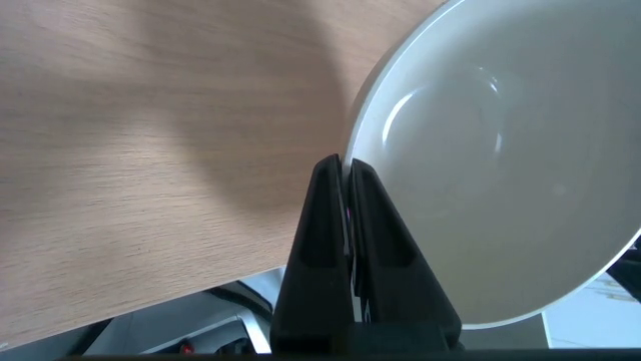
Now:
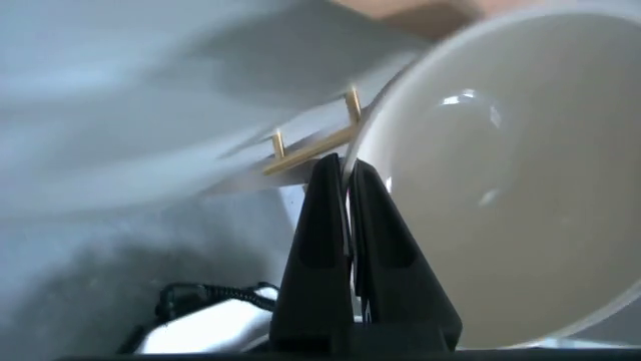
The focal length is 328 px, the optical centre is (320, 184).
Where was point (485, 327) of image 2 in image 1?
out of view
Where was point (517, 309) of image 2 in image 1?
out of view
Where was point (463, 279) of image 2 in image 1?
out of view
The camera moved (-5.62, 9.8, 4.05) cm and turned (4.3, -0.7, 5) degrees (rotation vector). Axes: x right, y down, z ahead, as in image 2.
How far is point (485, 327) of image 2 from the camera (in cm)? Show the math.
Match in image 1: out of view, so can't triangulate
Depth by eye ≈ 16.0 cm
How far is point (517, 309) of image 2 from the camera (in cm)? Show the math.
Match in image 1: out of view, so can't triangulate
Depth by eye ≈ 16.4 cm
